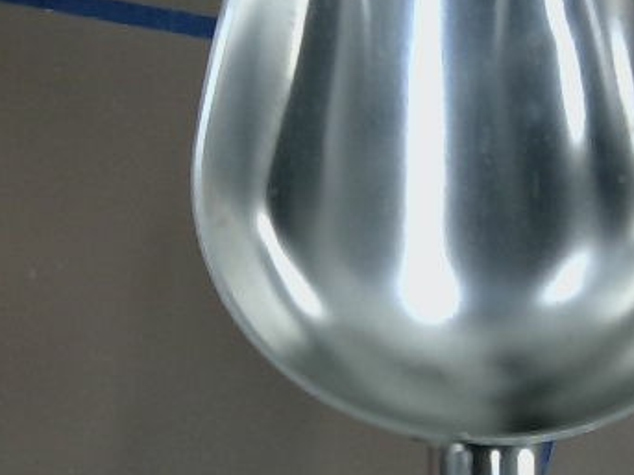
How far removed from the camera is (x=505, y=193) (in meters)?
0.132

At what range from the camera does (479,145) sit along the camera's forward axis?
0.135 metres

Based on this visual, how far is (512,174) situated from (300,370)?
4.5 centimetres

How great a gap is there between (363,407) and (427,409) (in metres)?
0.010

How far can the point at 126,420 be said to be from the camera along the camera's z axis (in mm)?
427

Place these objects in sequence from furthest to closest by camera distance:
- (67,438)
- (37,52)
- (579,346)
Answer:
1. (67,438)
2. (37,52)
3. (579,346)

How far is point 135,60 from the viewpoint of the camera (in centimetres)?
39.9

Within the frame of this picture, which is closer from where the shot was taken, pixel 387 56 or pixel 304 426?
pixel 387 56

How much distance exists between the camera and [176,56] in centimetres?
39.8

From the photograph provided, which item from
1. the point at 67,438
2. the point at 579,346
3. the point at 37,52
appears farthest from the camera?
the point at 67,438

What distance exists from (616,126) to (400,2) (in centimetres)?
4.2

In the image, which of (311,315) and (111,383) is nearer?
(311,315)

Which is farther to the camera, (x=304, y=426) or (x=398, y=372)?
(x=304, y=426)

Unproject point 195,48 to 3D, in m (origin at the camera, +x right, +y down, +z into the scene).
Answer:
(-0.053, -0.083, 0.397)

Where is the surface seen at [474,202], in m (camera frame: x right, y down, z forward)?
(0.024, -0.006, 0.133)

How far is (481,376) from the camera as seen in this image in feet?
0.412

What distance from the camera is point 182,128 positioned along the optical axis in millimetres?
403

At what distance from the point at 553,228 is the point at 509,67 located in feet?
0.090

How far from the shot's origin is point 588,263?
0.128 m

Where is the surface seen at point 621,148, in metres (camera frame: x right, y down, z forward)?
(0.048, -0.014, 0.131)

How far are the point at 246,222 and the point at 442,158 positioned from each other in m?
0.033

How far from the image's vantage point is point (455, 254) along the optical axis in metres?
0.131

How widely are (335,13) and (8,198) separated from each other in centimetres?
30.3
